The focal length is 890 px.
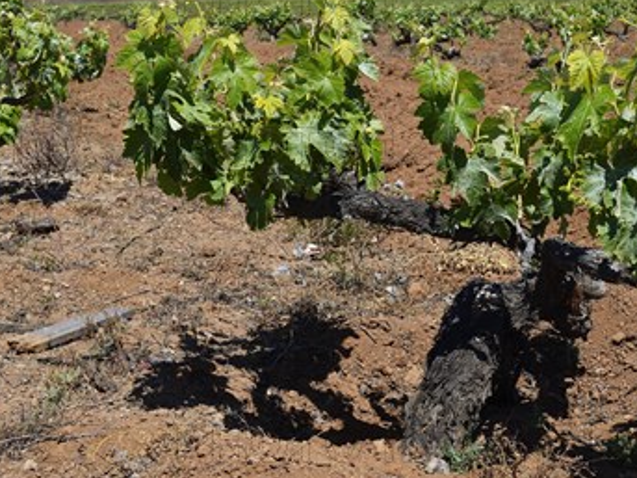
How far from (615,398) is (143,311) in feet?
10.1

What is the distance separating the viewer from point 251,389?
5.06 m

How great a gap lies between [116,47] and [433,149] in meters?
12.8

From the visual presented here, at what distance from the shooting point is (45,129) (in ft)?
39.6

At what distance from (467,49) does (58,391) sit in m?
16.4

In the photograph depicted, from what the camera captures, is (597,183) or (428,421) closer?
(597,183)

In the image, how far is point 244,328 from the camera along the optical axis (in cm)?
589

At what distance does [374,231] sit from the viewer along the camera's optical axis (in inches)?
296

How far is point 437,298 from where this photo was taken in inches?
243

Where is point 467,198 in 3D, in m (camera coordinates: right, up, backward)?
(0.68, 0.19, -4.07)

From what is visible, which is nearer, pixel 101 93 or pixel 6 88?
pixel 6 88

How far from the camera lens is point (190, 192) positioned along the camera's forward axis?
15.4 ft

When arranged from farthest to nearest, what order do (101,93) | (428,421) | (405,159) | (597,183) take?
(101,93) > (405,159) > (428,421) > (597,183)

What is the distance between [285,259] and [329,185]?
212 centimetres

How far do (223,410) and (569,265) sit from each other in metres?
1.98

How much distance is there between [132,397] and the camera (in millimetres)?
4932

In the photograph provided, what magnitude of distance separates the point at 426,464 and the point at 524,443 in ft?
2.10

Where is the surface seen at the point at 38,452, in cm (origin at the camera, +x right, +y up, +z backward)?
(-128, -98, -420)

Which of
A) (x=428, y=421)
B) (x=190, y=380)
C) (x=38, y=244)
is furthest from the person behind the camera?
(x=38, y=244)

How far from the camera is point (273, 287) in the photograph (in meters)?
6.58

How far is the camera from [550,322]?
5.40 meters

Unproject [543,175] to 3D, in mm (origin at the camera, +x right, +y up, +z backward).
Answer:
(977, 274, -3826)

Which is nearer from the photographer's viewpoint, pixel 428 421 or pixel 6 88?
pixel 428 421
